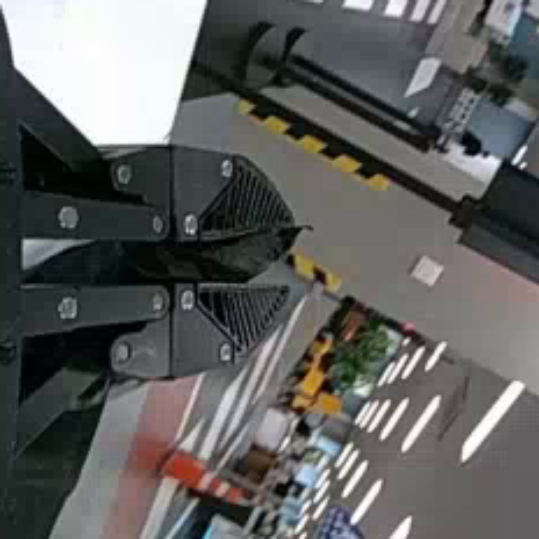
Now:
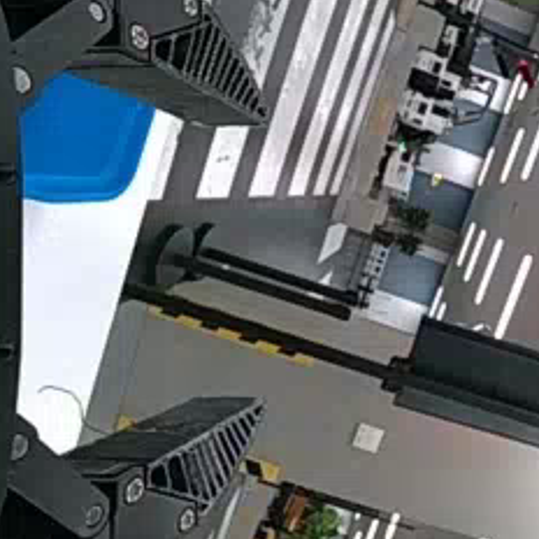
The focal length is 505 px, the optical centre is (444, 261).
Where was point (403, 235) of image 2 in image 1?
[495, 84]
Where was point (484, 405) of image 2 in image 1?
out of view
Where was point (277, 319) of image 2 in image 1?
[360, 140]
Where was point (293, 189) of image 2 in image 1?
[391, 7]
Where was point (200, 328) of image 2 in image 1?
[285, 136]
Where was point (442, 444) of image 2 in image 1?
[497, 292]
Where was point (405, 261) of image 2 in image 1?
[492, 113]
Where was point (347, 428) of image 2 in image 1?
[409, 258]
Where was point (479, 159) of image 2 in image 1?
out of view
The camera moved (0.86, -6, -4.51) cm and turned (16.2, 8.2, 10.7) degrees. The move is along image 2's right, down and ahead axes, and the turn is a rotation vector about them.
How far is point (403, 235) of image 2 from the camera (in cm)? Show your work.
Match in image 1: (495, 84)
Lens distortion: small
Corrected for the turn = (495, 84) rotated by (-16.2, -8.2, -10.7) degrees = (403, 234)
Disparity in y = 234 − 235 = -1 px, too small to triangulate
Depth by eye ≈ 1076.7 cm
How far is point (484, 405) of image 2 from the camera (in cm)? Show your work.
Match in image 1: out of view, so can't triangulate
Depth by eye ≈ 161.6 cm
